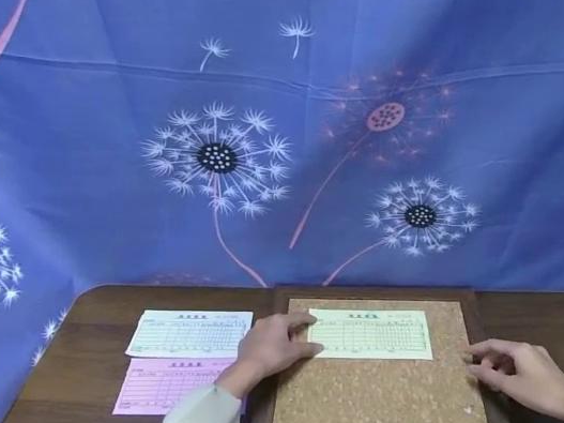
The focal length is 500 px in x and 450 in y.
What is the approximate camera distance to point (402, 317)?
707 mm

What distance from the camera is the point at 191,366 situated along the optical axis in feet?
2.256

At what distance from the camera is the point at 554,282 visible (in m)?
0.729

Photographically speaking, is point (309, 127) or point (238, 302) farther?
point (238, 302)

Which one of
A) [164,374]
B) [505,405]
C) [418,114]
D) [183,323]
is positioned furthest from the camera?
[183,323]

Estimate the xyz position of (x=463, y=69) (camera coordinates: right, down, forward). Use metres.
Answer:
(0.180, -0.156, 0.477)

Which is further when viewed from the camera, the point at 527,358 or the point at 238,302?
the point at 238,302

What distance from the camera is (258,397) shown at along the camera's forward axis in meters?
0.623

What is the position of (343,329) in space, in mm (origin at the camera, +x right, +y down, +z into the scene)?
(87, 185, 700)

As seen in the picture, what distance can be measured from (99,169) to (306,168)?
25.1 cm

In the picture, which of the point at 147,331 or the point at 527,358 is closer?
the point at 527,358

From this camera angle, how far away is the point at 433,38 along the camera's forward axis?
45.3 cm

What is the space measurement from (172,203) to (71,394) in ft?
1.007

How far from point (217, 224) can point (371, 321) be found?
0.876 ft

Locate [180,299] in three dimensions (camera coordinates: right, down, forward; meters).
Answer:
(-0.162, 0.155, 0.810)

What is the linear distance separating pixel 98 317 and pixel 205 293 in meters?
0.166

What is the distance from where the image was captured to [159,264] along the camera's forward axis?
2.519ft

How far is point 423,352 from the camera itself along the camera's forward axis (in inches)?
25.90

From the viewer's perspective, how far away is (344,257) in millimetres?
724

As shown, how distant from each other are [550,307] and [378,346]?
27.5 cm

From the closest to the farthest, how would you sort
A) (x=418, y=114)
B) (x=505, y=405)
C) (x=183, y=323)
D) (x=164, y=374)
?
1. (x=418, y=114)
2. (x=505, y=405)
3. (x=164, y=374)
4. (x=183, y=323)

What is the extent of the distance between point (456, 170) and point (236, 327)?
397 millimetres

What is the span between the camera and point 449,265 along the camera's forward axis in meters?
0.713
